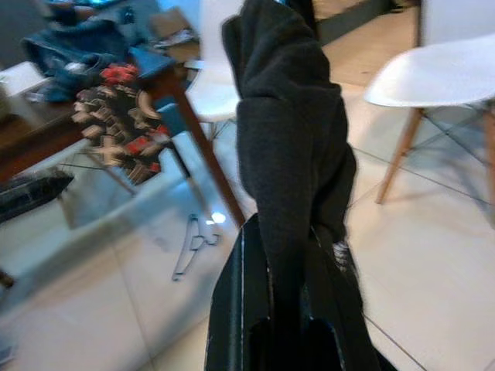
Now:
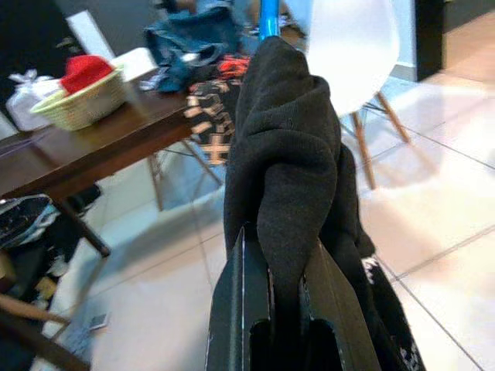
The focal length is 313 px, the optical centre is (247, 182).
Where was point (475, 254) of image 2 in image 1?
hidden
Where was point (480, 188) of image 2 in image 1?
hidden
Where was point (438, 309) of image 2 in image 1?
hidden
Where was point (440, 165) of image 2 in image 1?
hidden
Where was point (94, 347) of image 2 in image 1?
out of view
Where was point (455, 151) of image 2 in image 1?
hidden
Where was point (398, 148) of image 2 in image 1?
hidden
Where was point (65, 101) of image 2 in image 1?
out of view
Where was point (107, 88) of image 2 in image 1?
out of view
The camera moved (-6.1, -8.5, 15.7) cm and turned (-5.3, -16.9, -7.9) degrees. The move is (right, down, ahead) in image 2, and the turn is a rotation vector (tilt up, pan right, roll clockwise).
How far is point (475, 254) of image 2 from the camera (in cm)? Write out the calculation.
Match in image 1: hidden, so can't triangulate
Estimated depth ≈ 85.1 cm
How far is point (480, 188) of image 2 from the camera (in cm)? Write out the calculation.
Match in image 1: hidden, so can't triangulate
Estimated depth ≈ 100.9 cm
